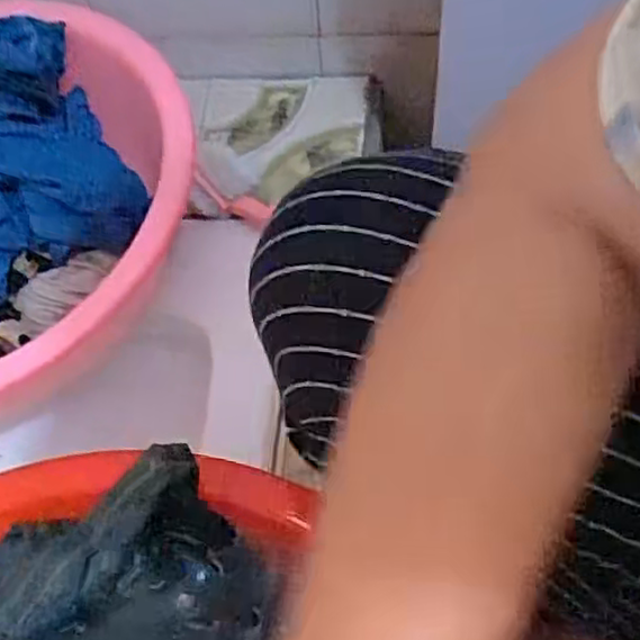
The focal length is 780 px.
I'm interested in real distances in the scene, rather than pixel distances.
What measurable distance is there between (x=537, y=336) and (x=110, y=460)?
0.288m

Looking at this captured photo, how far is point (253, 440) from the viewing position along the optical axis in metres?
0.657

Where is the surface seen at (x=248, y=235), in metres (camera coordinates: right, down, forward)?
(-0.061, -0.071, 0.658)

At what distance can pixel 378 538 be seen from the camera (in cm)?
20.9

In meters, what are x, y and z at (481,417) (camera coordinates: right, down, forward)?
(0.045, 0.027, 0.215)

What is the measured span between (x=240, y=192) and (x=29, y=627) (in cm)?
38.1

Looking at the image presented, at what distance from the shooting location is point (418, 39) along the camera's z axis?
0.736m

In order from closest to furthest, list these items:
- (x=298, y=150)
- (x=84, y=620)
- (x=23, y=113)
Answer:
(x=84, y=620)
(x=23, y=113)
(x=298, y=150)

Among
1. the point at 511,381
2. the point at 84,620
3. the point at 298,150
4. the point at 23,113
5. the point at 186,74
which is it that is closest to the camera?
the point at 511,381

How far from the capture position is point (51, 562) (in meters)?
0.392

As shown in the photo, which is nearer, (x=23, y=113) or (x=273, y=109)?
(x=23, y=113)

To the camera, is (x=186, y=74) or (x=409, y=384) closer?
(x=409, y=384)

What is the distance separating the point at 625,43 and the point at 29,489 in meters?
0.365

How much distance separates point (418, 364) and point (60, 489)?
0.891 ft

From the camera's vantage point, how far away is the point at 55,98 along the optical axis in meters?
0.605

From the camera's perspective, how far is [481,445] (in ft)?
0.700

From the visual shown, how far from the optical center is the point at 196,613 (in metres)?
0.393

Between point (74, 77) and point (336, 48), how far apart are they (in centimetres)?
25.0

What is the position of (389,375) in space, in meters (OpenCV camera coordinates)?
(0.021, 0.017, 0.235)

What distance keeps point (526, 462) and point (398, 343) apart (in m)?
0.052

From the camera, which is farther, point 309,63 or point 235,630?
point 309,63

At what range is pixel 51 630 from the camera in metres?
0.387

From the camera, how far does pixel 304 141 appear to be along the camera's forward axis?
27.43 inches
